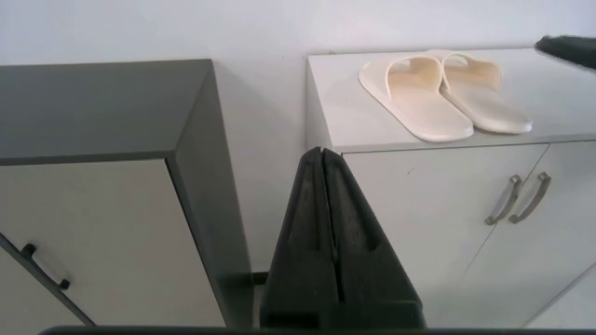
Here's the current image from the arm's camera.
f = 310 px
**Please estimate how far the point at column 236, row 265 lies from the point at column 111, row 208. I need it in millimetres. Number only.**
343

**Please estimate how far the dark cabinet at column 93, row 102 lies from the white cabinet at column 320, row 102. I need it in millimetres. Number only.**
299

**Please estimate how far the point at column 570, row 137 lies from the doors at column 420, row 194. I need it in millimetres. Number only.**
175

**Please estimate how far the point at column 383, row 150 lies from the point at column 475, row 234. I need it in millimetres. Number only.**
233

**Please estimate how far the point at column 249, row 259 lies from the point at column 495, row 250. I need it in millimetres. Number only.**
596

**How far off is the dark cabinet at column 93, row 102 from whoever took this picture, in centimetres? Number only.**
40.0

